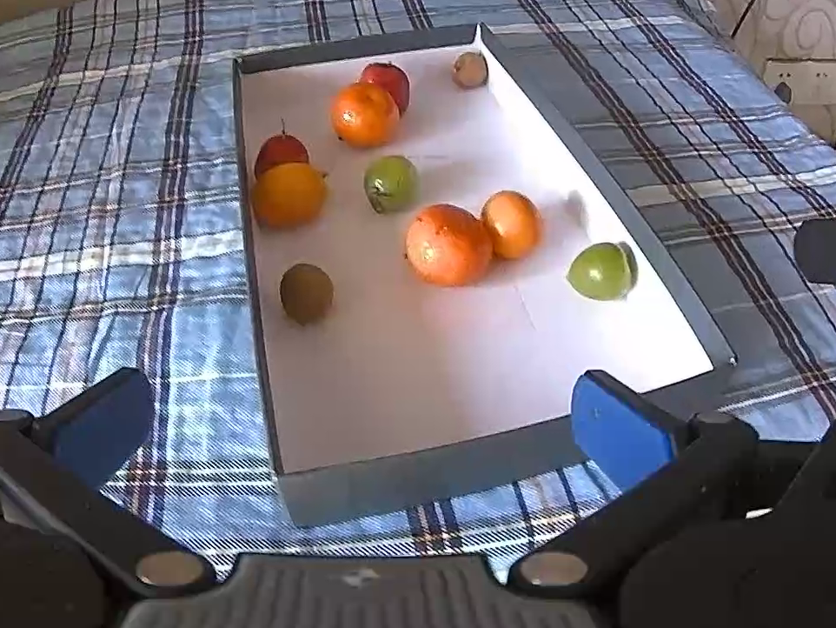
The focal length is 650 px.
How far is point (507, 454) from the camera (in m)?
0.21
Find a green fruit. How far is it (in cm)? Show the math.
Location: (604, 269)
Edge pixels: (601, 243), (601, 300)
Size in pixels = 300 - 243 = 57 px
True size: about 2.5 cm
Distance from the camera = focal length * true size / size in pixels = 650 * 2.5 / 57 = 28.5 cm
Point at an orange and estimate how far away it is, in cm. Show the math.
Location: (444, 245)
Edge pixels: (405, 245), (492, 245)
Size in pixels = 492 - 405 = 87 px
True size: about 3.9 cm
Distance from the camera = focal length * true size / size in pixels = 650 * 3.9 / 87 = 29.1 cm
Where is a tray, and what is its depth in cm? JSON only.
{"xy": [415, 394], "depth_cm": 26.1}
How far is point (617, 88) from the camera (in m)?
0.43
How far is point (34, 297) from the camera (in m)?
0.32
